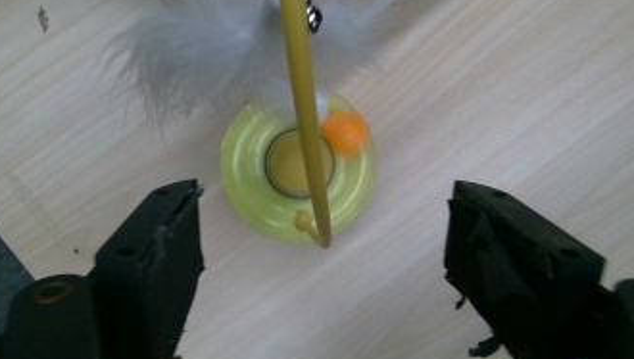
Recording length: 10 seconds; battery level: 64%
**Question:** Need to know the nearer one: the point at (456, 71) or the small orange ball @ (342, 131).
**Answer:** The small orange ball @ (342, 131).

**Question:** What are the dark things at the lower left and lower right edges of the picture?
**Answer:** They look like the black fingers of the gripper.

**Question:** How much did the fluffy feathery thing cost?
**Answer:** The photo can't tell me that.

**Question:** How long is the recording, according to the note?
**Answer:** 10 seconds

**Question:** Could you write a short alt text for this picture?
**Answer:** A robot gripper hovers over a round green object, an orange ball, a yellow stick and fluffy pale feathers on a light wooden surface.

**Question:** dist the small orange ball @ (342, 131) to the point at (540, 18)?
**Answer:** 17.0cm.

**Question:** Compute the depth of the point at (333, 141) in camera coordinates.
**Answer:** 23.1cm.

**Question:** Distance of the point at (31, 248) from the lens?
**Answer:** 26.6cm.

